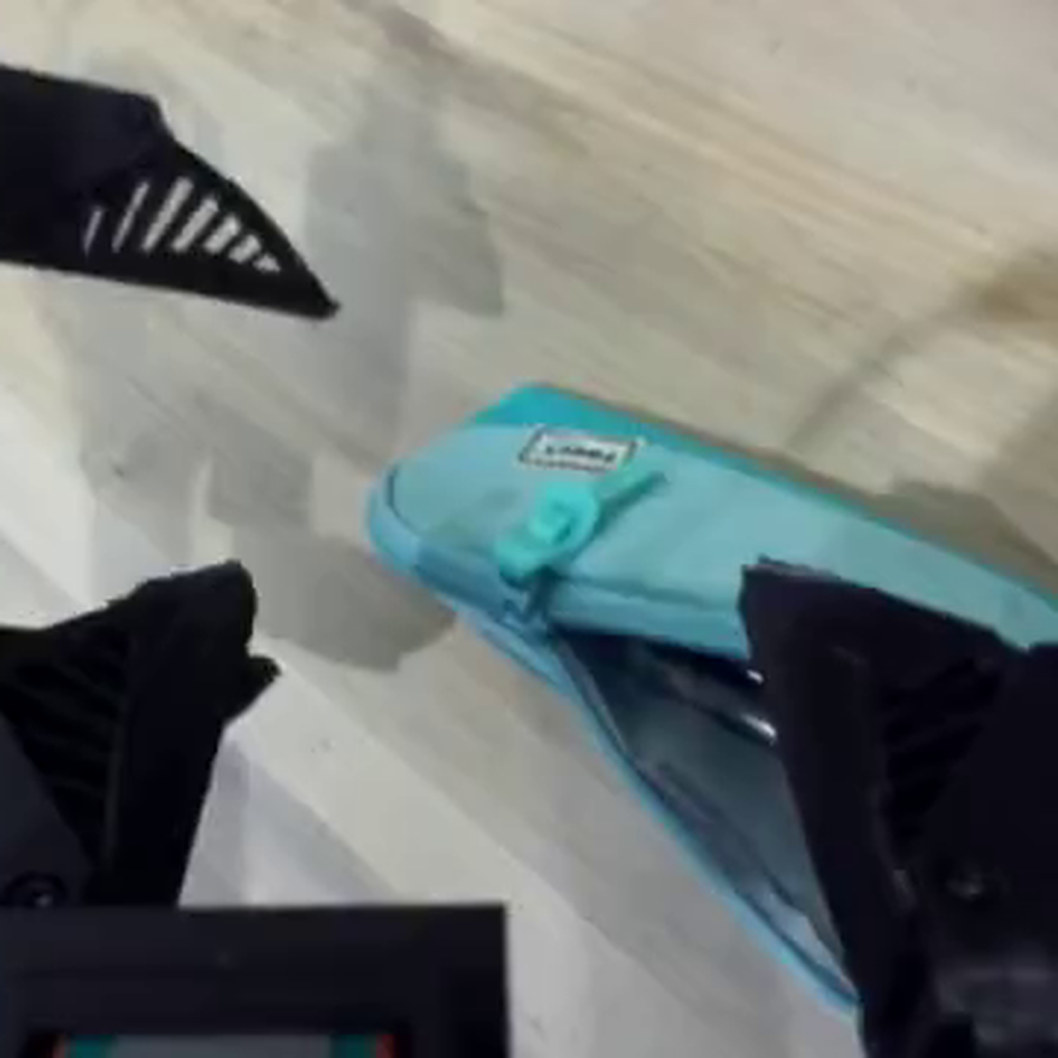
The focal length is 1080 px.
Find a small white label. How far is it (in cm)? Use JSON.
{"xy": [565, 451], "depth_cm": 31.1}
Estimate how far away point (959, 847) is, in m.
0.111
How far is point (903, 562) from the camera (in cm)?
28.3
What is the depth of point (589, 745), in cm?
36.5
